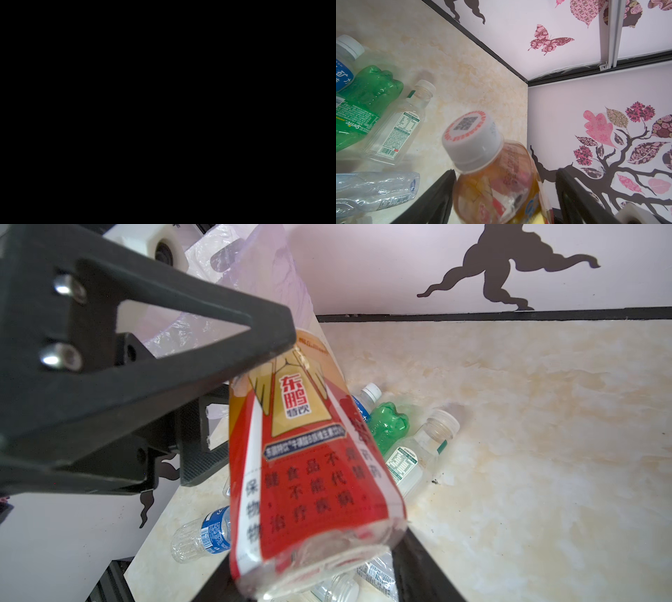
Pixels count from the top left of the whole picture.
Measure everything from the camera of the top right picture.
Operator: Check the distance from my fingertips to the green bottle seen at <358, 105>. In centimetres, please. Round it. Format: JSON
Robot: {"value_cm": 24}
